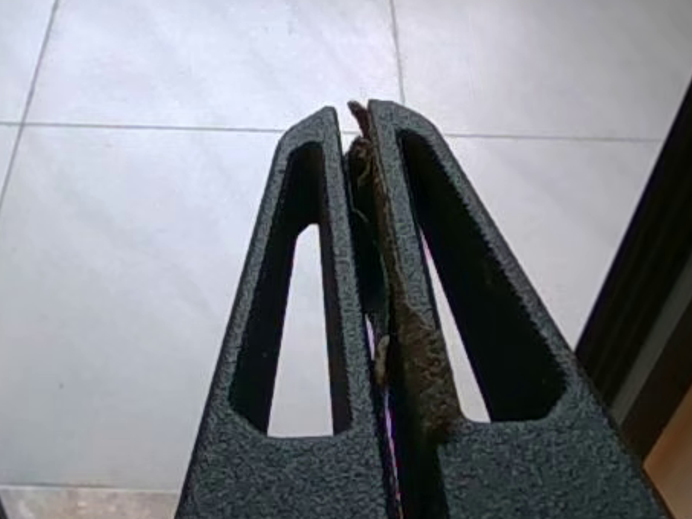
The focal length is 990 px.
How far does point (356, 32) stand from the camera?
168.7 centimetres

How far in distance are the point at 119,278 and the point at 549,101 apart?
0.760 meters

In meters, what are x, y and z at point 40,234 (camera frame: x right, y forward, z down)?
(-0.436, 1.359, -0.036)

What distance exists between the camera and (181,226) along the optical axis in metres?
1.389

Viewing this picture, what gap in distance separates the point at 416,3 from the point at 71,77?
63.0cm

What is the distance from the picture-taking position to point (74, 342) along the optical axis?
4.123 ft

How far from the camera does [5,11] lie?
164.5cm

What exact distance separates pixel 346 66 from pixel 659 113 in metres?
0.519

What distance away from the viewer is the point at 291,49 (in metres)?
1.644

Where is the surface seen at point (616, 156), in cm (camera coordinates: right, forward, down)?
(41.8, 155.5, -16.4)

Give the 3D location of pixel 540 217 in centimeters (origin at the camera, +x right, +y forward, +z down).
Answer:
(27.9, 145.8, -6.4)

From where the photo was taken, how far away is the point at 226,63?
5.278 feet

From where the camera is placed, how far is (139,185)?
4.695 ft

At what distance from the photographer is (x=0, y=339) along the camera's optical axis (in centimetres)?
125.0

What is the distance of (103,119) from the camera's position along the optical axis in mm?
1504
